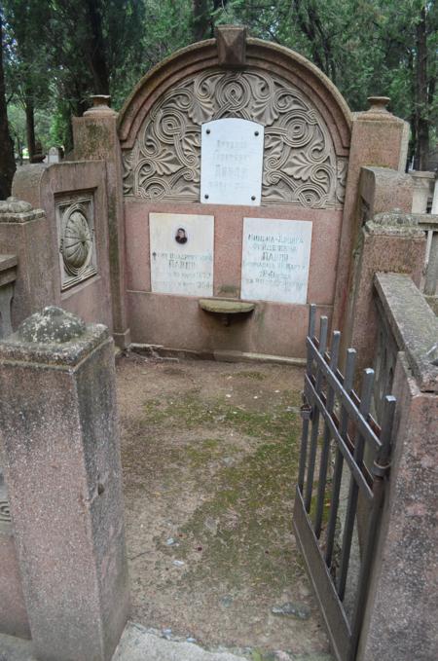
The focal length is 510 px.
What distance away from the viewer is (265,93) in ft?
16.6

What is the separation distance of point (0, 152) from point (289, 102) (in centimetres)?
646

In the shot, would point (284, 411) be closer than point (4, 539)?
No

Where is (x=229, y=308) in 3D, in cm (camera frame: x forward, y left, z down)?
(553, -11, -24)

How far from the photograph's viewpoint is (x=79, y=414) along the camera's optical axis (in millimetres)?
1723

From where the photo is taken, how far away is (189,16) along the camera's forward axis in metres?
12.3

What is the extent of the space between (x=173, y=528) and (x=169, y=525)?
0.04 metres

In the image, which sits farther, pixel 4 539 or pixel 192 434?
pixel 192 434

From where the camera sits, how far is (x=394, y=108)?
16703mm

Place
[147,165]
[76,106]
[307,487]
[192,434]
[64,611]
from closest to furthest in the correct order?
[64,611] → [307,487] → [192,434] → [147,165] → [76,106]

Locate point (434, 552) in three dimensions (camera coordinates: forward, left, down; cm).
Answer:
(161, -68, 70)

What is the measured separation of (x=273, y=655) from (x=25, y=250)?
9.06 ft

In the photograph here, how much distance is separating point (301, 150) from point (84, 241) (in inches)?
93.5

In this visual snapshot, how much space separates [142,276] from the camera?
583 centimetres

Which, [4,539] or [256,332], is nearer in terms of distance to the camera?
[4,539]

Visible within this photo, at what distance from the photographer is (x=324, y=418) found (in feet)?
7.73

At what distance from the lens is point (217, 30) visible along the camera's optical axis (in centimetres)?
476

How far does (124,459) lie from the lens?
3.89 metres

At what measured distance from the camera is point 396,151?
490cm

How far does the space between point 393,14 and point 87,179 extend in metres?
11.6

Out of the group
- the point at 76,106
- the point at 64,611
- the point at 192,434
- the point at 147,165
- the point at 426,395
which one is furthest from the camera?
the point at 76,106

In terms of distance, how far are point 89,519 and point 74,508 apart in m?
0.07

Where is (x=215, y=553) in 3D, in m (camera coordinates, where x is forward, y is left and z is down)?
(2.97, 0.02, 1.31)
